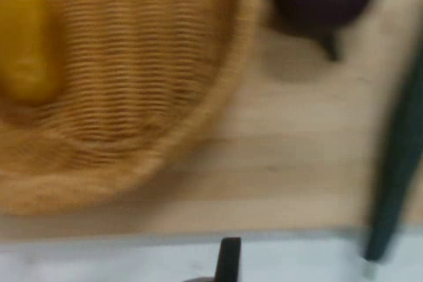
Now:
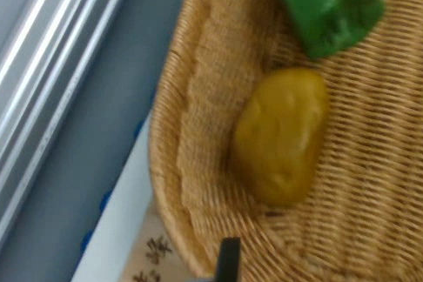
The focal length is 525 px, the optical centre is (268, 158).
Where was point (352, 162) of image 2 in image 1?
[96, 54]
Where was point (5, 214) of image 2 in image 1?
out of view
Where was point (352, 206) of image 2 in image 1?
[106, 87]
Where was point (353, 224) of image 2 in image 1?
[112, 100]
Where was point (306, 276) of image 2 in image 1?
[87, 152]
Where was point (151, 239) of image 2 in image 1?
out of view
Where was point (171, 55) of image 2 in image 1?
out of view
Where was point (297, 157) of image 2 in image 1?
[37, 57]
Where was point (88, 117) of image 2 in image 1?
out of view
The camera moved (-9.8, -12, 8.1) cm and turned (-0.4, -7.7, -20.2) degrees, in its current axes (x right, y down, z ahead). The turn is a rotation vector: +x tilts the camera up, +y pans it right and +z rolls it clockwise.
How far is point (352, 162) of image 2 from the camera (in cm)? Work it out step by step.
In image 1: (96, 54)
Lens distortion: small
Without the rotation = (96, 54) rotated by (0.4, 7.7, 20.2) degrees = (215, 14)
Shift in y = 14 − 162 = -148 px
Pixels from centre = 14 − 158 = -144 px
Depth = (focal length × move down − pixels from centre × move ahead) / shift = (525 × (-12) − (-144) × 8.1) / (-148) = (-6300 − (-1166.4)) / (-148) = -5133.6 / (-148) = 34.7 cm
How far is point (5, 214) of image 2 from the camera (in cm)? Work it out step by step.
In image 1: out of view, so can't triangulate
Depth by eye ≈ 41.7 cm
